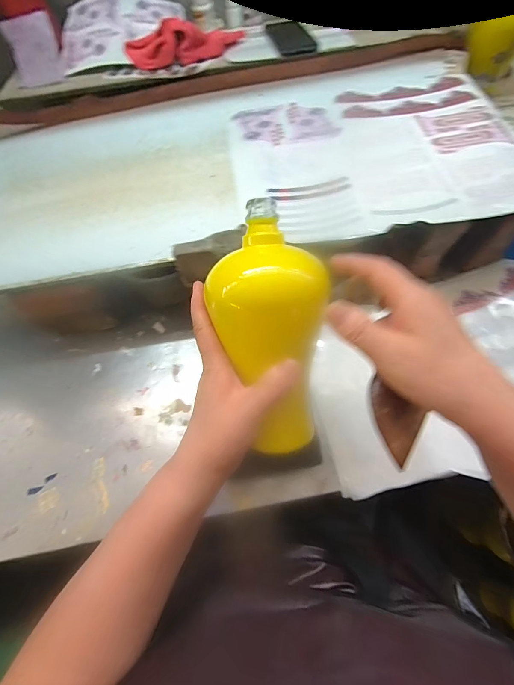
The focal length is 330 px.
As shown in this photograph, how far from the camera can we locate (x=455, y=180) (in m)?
0.429

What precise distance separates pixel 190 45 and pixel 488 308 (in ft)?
2.178

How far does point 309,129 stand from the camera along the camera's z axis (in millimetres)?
508

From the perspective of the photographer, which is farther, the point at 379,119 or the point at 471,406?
the point at 379,119

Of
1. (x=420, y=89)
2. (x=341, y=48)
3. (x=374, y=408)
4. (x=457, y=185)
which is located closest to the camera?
(x=374, y=408)

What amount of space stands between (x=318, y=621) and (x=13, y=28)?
945mm

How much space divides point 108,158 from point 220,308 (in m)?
0.418

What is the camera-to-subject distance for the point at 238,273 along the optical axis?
265 mm

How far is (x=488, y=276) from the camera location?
0.516 meters

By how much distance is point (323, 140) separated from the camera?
0.494 metres

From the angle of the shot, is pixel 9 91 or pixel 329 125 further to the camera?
pixel 9 91

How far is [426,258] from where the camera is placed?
1.573 feet

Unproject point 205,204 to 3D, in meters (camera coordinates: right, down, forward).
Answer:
(-0.071, -0.189, 0.452)

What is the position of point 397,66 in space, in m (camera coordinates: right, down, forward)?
(0.239, -0.472, 0.561)

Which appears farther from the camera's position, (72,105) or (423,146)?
(72,105)

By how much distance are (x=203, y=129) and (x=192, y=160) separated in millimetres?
72

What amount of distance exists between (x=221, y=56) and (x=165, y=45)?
9.9cm

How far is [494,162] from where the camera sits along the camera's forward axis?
1.443 feet

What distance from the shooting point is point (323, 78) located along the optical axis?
1.852 ft

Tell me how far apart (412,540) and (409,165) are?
0.489m

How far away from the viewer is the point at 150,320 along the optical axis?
0.514 meters

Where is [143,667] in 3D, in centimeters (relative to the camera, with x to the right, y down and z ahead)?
(-8.4, 24.0, 24.3)

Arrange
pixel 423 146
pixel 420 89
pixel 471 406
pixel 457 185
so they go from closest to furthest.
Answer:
pixel 471 406 → pixel 457 185 → pixel 423 146 → pixel 420 89
